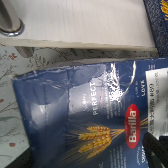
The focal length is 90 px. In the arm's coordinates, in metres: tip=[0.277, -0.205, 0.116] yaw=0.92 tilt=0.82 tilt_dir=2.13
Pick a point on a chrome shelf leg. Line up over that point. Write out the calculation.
Chrome shelf leg: pixel (4, 15)
Going straight down, the gripper lands at: (96, 138)
Error right in the image ≈ -0.102 m
Error up in the image ≈ 0.117 m
Image right, in the arm's axes = (cos(yaw), sin(yaw)) = (cos(0.92), sin(0.92)) = (0.606, 0.796)
Image up, in the arm's axes = (-sin(yaw), cos(yaw)) = (-0.796, 0.606)
Move = error right * image right + error up * image up = -0.102 * (0.606, 0.796) + 0.117 * (-0.796, 0.606) = (-0.155, -0.010) m
Target = tip + move = (0.277, -0.205) + (-0.155, -0.010) = (0.122, -0.215) m
Length of the move = sqrt((-0.155)^2 + (-0.010)^2) = 0.155 m
Lined up already (within 0.02 m)? 0.155 >= 0.02, so no
